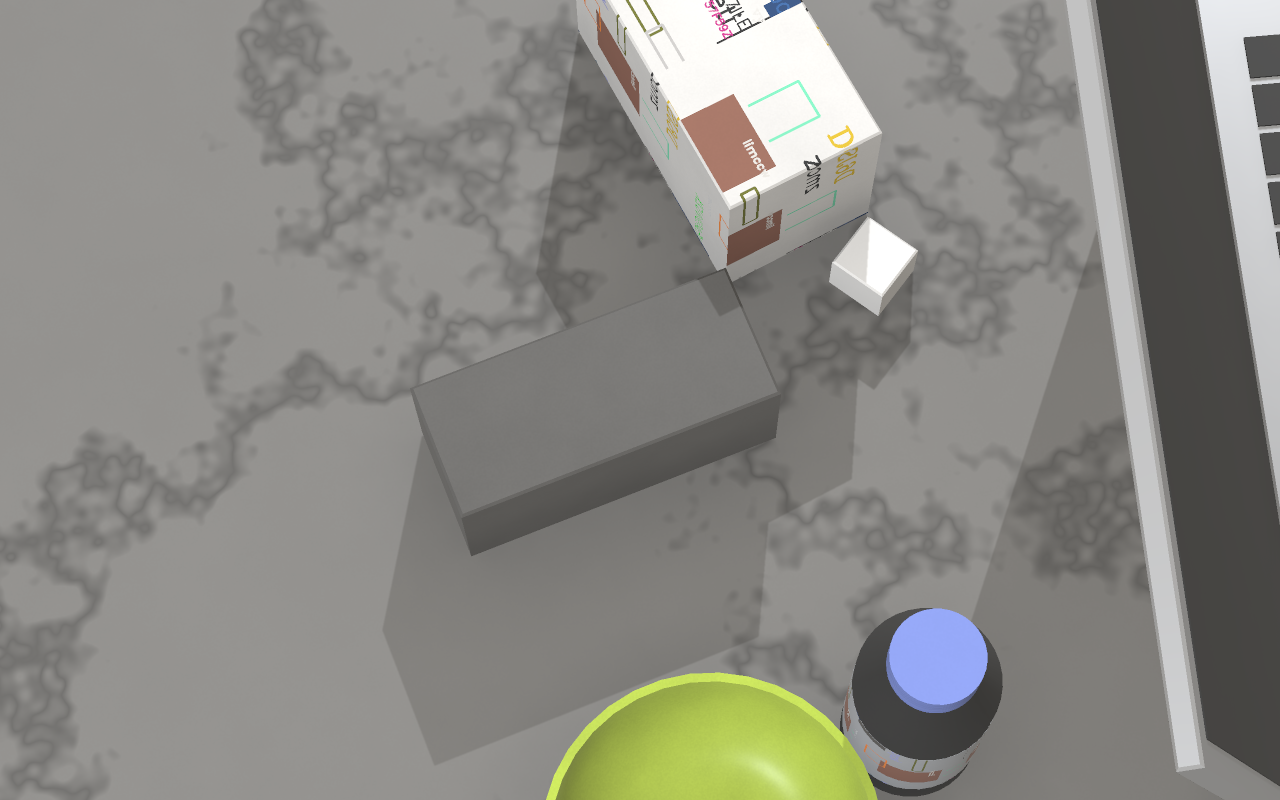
At what distance from the camera does the bottle @ 921,700 appear (cm)? Round it.
88
Please tell me the depth of the block @ 873,266 as seen from the camera. (Unit: cm) Round it.
102
What depth would a depth sensor at the camera report for the point at 425,377 (cm)? Round it.
103
What depth would a depth sensor at the camera report for the point at 988,769 (cm)? Round it.
99
How far back from the lens is the point at 1275,630 (cm)? Round it.
94
